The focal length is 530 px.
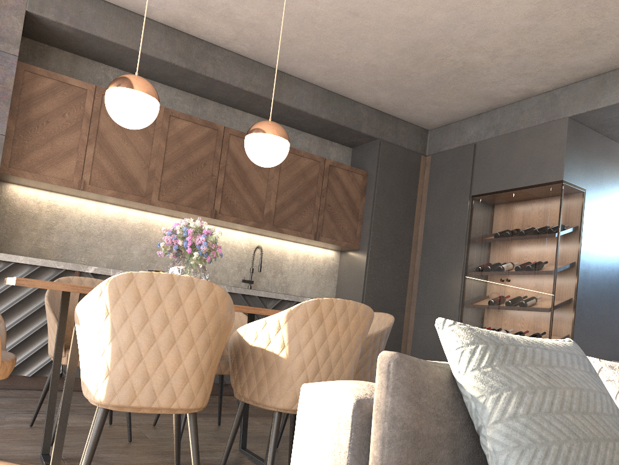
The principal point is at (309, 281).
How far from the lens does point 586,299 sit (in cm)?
479

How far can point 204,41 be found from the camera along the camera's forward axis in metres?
4.67

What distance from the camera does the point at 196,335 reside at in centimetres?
174

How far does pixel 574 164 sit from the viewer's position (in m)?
4.69

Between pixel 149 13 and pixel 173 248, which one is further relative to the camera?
pixel 149 13

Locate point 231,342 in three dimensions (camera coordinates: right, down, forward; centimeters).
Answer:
(-32, 25, 217)

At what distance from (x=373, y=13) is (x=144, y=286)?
10.6 ft

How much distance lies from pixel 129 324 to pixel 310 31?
3.47m

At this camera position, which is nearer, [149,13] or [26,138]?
[26,138]

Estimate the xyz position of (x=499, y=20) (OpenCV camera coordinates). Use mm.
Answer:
(1377, -1891, 3880)

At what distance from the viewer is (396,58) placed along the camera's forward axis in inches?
181

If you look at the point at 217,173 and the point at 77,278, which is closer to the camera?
the point at 77,278

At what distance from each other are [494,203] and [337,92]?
1917mm

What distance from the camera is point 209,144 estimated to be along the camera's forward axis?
15.9 feet

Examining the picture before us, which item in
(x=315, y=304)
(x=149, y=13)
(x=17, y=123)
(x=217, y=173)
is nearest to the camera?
(x=315, y=304)

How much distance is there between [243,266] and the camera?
5405mm

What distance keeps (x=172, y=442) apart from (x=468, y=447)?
207 centimetres

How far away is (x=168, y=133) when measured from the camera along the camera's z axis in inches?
183

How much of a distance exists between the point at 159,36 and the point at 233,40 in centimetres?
62

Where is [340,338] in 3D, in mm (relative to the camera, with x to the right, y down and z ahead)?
(120, 220, 2057)

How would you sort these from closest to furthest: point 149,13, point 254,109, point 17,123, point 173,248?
point 173,248
point 17,123
point 149,13
point 254,109

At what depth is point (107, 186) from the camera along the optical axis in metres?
4.38

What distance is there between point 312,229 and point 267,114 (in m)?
1.25
